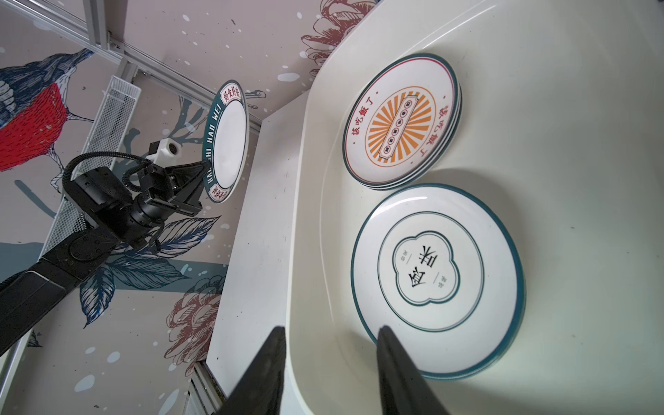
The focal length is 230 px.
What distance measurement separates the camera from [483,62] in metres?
0.276

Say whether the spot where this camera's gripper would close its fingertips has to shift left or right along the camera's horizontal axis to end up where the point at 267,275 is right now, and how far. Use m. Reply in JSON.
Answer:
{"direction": "left", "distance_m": 0.140}

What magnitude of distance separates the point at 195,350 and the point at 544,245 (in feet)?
2.810

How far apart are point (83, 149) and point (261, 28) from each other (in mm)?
471

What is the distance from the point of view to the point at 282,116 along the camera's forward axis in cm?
67.8

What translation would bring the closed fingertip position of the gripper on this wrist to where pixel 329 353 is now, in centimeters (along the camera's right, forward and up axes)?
(-0.1, 21.8, -13.8)

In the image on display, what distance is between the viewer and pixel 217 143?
1.368 ft

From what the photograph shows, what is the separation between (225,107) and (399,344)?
1.378 feet

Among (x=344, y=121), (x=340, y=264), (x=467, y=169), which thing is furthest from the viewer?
(x=344, y=121)

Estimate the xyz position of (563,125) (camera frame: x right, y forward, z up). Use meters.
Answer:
(0.210, 0.210, 0.067)

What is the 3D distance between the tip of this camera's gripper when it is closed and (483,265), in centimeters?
18.6

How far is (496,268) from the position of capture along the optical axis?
0.204m

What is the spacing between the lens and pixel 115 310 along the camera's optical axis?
0.584m

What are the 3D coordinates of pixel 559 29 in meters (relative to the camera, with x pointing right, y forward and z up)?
(0.223, 0.227, 0.159)

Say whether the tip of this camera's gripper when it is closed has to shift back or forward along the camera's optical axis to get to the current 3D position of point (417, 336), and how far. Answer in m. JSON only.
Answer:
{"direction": "forward", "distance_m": 0.152}

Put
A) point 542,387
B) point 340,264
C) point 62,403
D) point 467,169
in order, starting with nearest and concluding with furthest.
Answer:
point 542,387 → point 467,169 → point 340,264 → point 62,403

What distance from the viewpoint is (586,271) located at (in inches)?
7.06

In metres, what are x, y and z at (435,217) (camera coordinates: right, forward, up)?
(0.118, 0.261, -0.014)

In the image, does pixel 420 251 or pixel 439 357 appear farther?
pixel 420 251

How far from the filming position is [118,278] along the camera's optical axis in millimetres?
588

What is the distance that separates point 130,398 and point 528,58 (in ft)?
3.304

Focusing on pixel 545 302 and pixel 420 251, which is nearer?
pixel 545 302

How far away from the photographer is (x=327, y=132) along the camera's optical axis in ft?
1.326

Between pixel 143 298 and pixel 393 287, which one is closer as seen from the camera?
pixel 393 287

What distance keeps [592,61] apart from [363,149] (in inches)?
9.75

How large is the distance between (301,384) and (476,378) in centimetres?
17.8

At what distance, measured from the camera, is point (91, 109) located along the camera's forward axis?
22.13 inches
